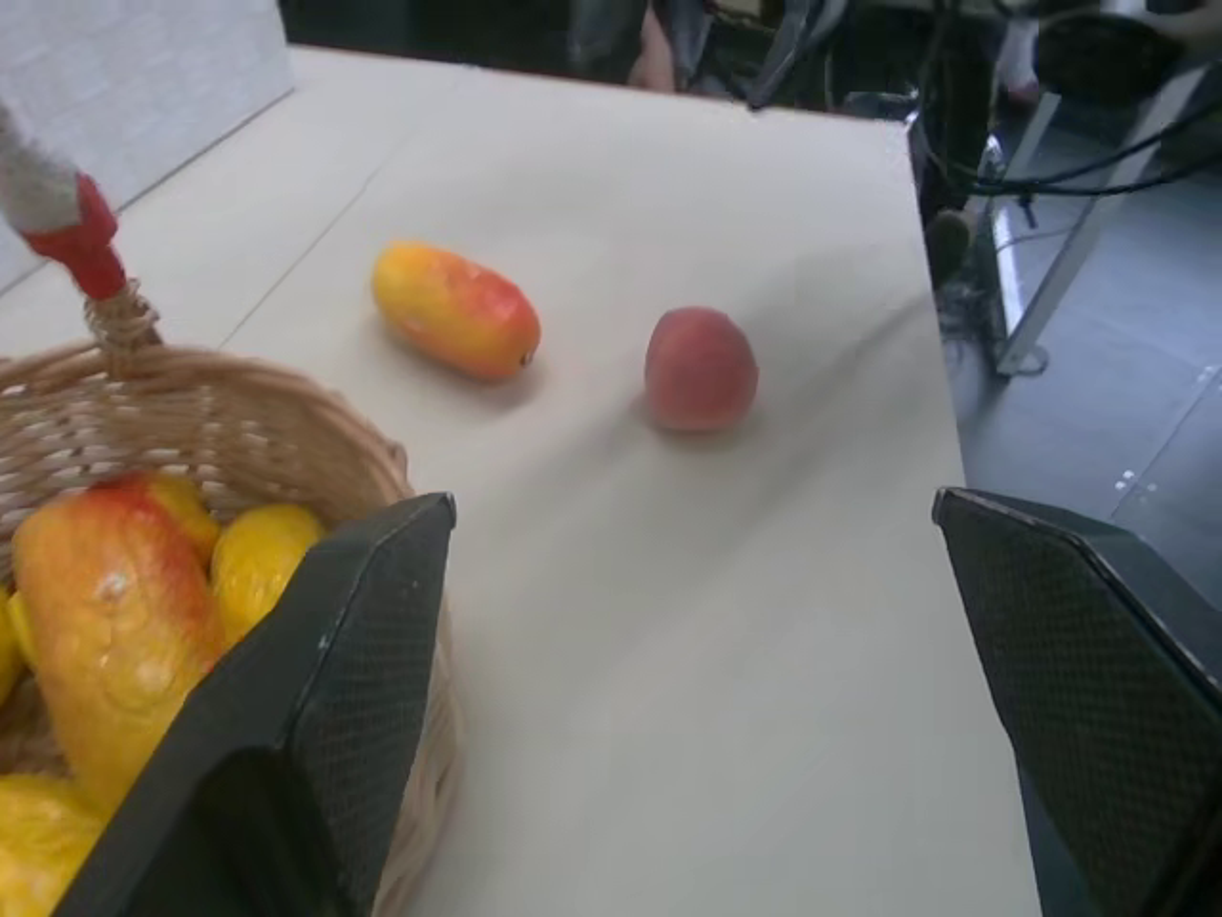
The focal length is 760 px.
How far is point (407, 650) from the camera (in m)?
0.081
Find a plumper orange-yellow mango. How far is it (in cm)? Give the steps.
Location: (451, 306)
Endpoints: (432, 354), (476, 266)
Apparent size = sqrt((476 - 432)**2 + (354 - 266)**2) = 98 px
Real size ~ 5.1 cm
Distance from the camera = focal length * real size / apparent size = 760 * 5.1 / 98 = 39.6 cm
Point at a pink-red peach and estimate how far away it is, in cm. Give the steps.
Location: (701, 373)
Endpoints: (701, 308), (701, 430)
Apparent size = 430 - 308 = 122 px
Real size ~ 5.7 cm
Distance from the camera = focal length * real size / apparent size = 760 * 5.7 / 122 = 35.5 cm
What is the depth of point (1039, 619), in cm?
7.8
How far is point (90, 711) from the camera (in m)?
0.201
